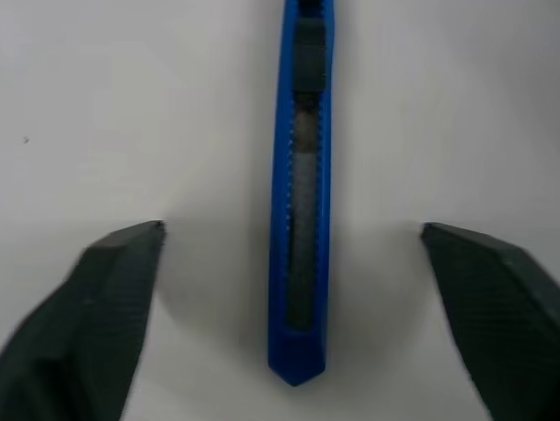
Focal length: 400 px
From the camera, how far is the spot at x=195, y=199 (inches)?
Maybe 4.1 inches.
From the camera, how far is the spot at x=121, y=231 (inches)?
Maybe 3.6 inches.
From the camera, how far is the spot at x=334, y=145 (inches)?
Maybe 4.1 inches.
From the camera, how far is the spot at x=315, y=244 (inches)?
Maybe 3.8 inches.
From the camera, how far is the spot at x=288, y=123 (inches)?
Maybe 3.9 inches.
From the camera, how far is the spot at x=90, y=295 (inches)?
Maybe 2.5 inches.
